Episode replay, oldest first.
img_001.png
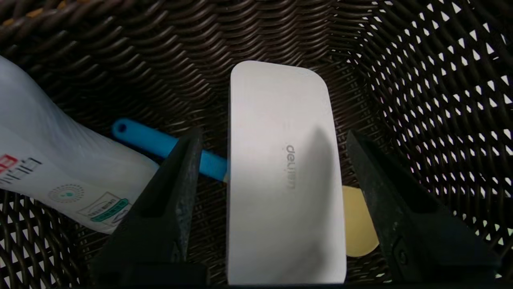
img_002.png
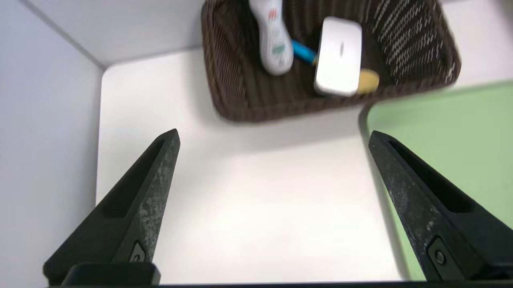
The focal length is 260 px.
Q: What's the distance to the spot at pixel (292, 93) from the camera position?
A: 16.0 in.
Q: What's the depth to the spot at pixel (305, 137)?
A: 15.6 in.
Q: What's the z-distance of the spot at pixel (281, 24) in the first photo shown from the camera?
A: 5.5 in.
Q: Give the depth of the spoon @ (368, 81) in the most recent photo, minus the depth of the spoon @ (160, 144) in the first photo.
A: 8.6 in.
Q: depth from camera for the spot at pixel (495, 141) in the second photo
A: 14.2 in.
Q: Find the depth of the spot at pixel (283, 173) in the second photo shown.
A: 15.1 in.
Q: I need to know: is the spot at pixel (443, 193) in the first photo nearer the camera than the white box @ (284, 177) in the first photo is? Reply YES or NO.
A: NO.
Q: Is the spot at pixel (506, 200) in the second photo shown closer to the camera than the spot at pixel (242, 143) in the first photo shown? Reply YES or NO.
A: NO.
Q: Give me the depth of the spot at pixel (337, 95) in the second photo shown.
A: 14.9 in.
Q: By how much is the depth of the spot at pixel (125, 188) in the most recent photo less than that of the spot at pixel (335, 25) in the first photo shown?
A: 2.9 in.
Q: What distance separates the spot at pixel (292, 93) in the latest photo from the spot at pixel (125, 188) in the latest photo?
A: 13.8 in.
